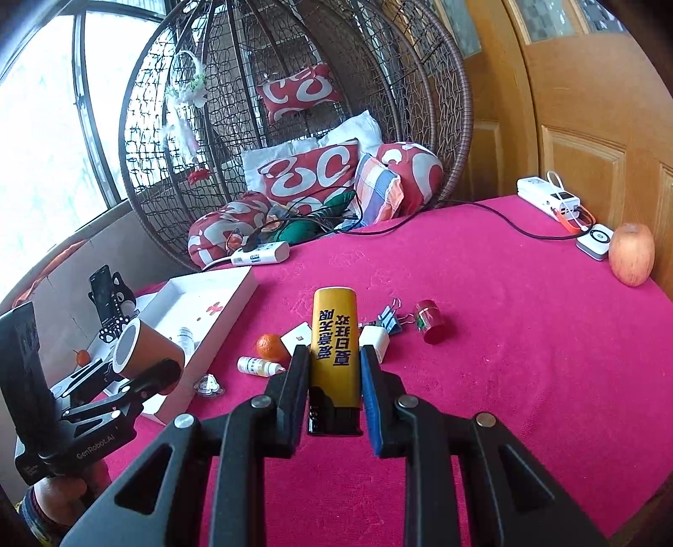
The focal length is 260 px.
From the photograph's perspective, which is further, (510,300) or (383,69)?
(383,69)

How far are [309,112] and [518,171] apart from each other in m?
0.864

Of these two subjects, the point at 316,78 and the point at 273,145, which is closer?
the point at 316,78

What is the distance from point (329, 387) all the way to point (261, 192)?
0.937m

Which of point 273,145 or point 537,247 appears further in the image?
point 273,145

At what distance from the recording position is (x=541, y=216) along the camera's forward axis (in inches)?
14.15

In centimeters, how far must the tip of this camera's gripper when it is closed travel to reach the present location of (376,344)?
12.5

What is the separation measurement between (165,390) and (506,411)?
28.2cm

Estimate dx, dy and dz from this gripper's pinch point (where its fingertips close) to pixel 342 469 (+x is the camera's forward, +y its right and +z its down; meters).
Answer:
(0.046, 0.006, 0.117)

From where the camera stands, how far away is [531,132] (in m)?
0.371

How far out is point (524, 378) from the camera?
17.9 cm

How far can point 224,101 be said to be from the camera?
0.798 meters

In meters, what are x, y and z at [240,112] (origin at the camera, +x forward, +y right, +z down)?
(0.869, -0.395, -0.727)

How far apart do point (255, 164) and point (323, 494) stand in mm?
1061

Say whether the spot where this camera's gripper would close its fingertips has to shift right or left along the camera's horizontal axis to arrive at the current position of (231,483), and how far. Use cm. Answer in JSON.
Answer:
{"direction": "left", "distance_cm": 2.4}

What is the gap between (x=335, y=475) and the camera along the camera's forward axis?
172 mm

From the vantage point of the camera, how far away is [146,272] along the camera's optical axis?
2.414 feet

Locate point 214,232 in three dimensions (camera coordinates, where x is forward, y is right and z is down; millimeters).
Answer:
(623, -315, -136)

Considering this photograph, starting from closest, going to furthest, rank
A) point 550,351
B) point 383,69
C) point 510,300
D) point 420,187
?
point 550,351 < point 510,300 < point 420,187 < point 383,69

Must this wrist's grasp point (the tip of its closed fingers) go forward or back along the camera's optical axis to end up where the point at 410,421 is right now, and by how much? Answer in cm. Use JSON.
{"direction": "back", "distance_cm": 6.1}

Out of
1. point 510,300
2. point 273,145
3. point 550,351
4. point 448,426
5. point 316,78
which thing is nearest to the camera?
point 448,426

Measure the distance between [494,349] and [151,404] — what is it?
442 millimetres

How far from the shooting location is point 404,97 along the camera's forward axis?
0.687 meters

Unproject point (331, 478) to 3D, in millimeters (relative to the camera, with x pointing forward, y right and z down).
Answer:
(171, -2, 161)

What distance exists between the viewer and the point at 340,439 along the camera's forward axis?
0.200m

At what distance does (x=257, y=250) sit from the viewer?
1.710 ft

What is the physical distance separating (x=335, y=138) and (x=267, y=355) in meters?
0.918
